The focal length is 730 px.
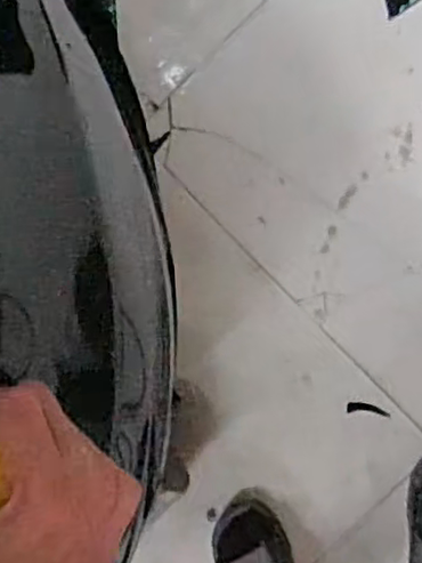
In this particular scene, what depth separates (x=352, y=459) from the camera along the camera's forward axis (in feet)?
3.314

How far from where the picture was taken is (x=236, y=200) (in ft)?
3.317

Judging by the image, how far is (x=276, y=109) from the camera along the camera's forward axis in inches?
38.93

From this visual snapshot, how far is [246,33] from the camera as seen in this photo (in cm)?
98.9

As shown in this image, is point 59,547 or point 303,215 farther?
point 303,215

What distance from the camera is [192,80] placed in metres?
1.000

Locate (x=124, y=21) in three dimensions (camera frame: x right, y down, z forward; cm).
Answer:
(-11.8, -35.7, 99.3)

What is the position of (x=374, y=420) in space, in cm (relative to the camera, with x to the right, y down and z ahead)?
(22.2, 18.8, 100.2)

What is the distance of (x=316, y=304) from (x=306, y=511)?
284 mm

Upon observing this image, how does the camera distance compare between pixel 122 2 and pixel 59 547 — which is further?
pixel 122 2

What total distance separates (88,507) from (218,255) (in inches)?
29.78

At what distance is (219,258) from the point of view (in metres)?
1.023

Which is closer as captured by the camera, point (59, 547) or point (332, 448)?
point (59, 547)

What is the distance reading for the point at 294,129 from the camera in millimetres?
983

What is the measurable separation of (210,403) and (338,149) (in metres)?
0.391

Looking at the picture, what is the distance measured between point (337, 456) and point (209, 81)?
0.543 meters

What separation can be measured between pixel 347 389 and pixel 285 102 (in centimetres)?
40.1

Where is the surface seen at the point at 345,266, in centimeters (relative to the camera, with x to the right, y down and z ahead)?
(18.1, -2.0, 98.7)

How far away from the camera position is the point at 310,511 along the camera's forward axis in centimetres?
102.0

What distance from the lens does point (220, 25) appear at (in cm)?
99.1

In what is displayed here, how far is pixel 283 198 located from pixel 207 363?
254 millimetres
